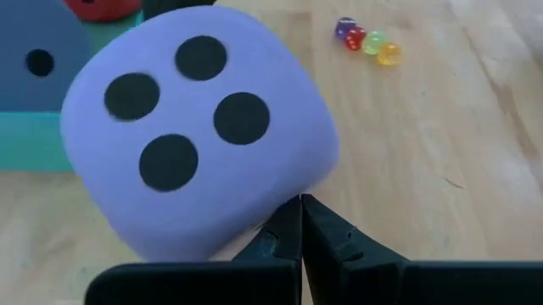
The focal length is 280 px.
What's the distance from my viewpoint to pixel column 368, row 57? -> Looks like 9.7 in.
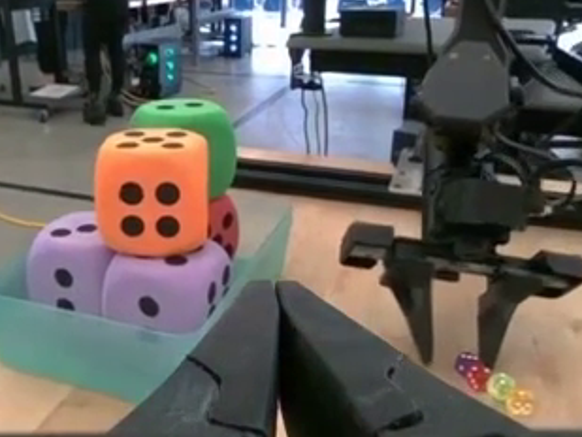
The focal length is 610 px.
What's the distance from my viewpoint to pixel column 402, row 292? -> Looks like 19.4 in.
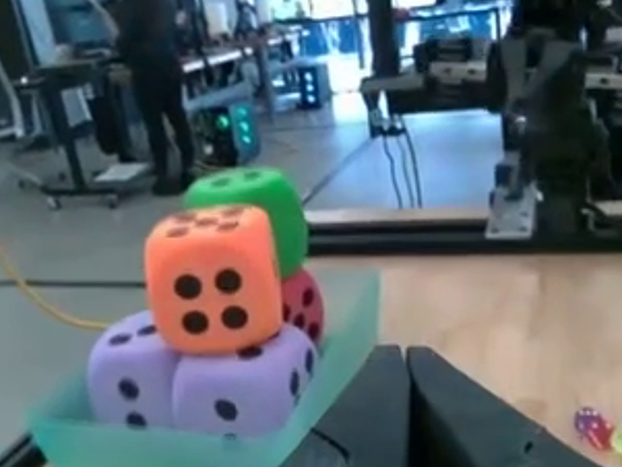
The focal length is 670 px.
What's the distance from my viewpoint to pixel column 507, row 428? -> Looks like 2.9 in.
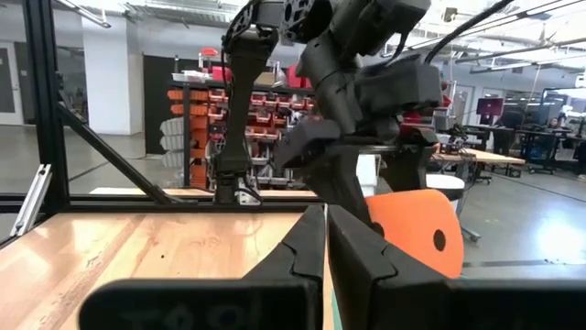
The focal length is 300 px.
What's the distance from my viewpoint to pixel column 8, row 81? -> Looks like 161.4 in.
